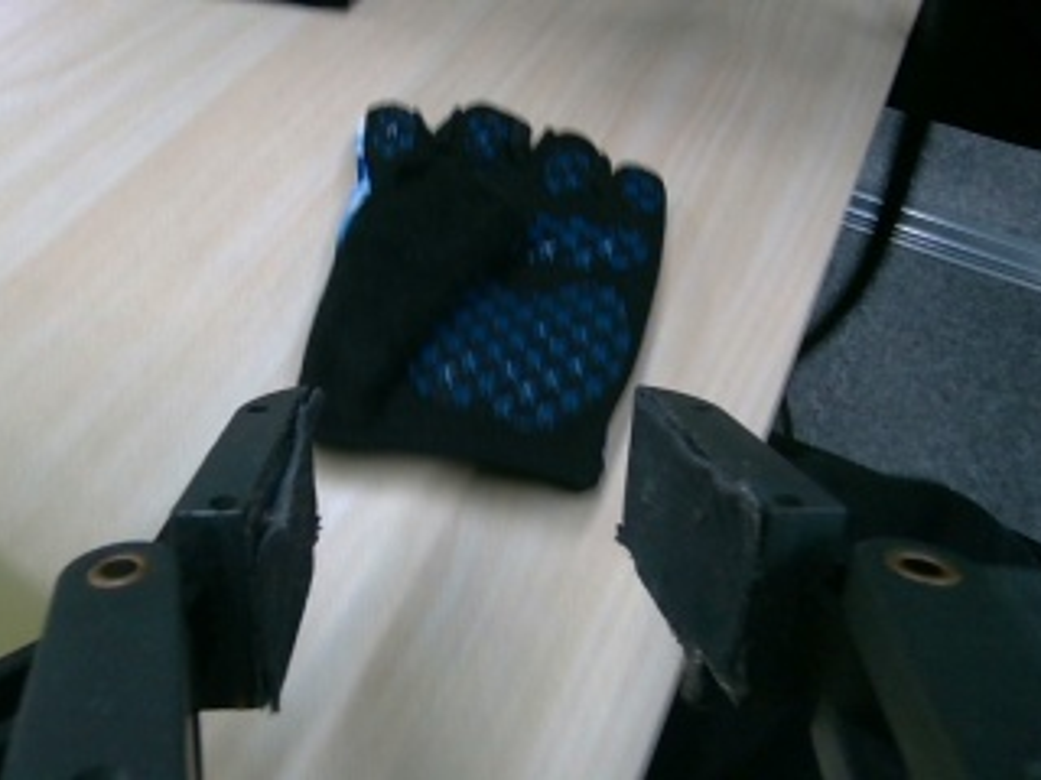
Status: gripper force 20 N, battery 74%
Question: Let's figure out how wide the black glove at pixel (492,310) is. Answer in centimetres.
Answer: approx. 7.8 cm

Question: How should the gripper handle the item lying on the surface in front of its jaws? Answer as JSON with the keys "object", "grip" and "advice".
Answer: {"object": "black glove with blue grip dots", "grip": "gentle pinch", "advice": "Pinch a fold of the soft fabric and lift slowly."}

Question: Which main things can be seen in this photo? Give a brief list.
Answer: Glove, gripper jaws, wooden surface, black cable, grey floor

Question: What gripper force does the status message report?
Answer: The gripper force is 20 N.

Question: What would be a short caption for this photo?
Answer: Gripper reaching toward a black glove

